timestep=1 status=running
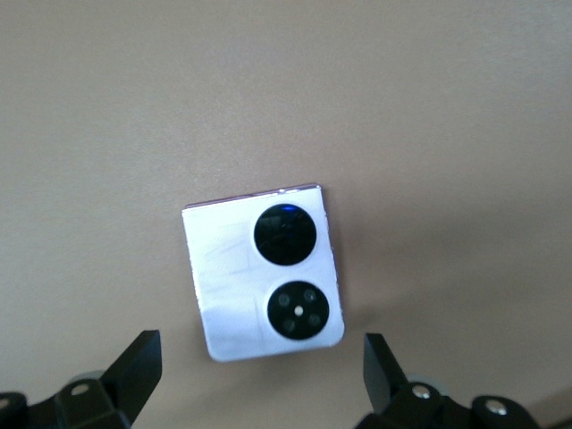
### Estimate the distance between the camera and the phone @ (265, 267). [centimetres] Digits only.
17.8

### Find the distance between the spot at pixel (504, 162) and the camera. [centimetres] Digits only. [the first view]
18.7

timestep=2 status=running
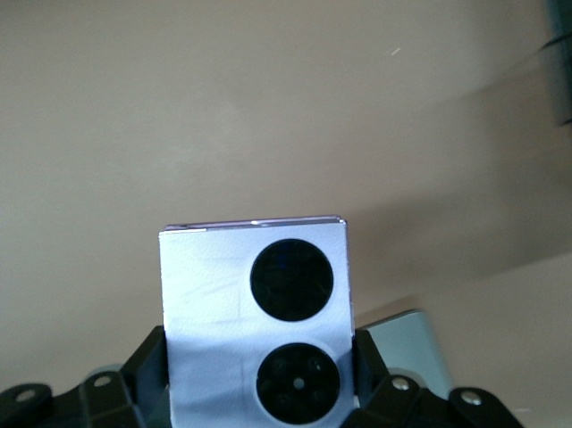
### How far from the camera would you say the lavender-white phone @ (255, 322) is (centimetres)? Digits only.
13.5

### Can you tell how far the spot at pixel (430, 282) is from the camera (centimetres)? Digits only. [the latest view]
41.9

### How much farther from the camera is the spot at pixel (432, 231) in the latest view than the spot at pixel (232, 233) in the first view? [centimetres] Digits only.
23.3

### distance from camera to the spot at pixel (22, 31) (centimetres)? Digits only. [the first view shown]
19.5

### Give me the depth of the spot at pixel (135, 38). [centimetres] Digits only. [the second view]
39.6

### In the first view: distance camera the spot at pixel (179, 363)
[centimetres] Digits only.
20.0

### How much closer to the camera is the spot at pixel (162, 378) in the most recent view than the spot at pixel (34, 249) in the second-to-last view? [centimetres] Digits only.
6.2

